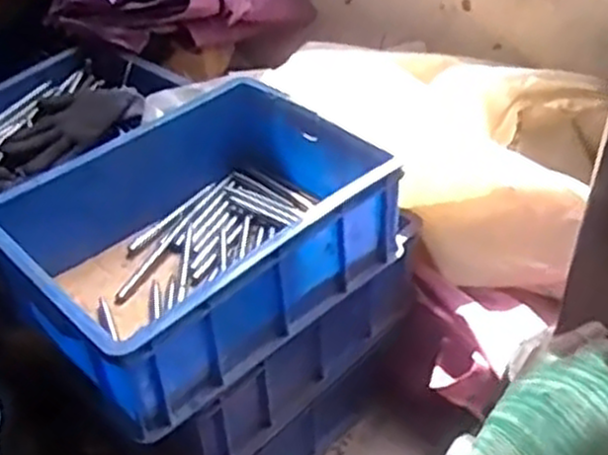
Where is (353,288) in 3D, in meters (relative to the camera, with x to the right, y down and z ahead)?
(0.057, 0.071, 0.914)

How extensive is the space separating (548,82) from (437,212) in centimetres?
23.0

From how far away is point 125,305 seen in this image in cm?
90.4

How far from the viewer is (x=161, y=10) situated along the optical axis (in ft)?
3.601

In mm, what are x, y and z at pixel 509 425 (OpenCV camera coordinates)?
(108, 105, 420)

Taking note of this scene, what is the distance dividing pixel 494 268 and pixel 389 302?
15.2 centimetres

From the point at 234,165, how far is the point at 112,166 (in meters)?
0.184

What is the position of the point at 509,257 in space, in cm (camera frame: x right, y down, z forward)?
(26.7, 3.9, 103.7)

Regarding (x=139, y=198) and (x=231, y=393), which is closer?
(x=231, y=393)

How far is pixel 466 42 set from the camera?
3.987 feet

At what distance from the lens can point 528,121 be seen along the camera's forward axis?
1.085m

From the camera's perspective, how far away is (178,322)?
2.340ft

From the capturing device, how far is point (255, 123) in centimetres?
101.7

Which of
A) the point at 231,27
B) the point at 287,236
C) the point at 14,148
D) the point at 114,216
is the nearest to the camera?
the point at 287,236

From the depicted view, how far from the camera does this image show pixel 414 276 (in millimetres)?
1097

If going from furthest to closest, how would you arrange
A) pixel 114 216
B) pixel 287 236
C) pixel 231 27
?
pixel 231 27, pixel 114 216, pixel 287 236

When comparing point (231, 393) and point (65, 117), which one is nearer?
point (231, 393)

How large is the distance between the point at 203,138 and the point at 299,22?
42.5 cm

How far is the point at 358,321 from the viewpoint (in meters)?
0.973

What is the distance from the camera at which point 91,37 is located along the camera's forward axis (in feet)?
3.754

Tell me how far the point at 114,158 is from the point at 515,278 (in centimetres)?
53.5

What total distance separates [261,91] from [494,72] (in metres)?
0.304

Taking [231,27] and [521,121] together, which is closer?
[521,121]
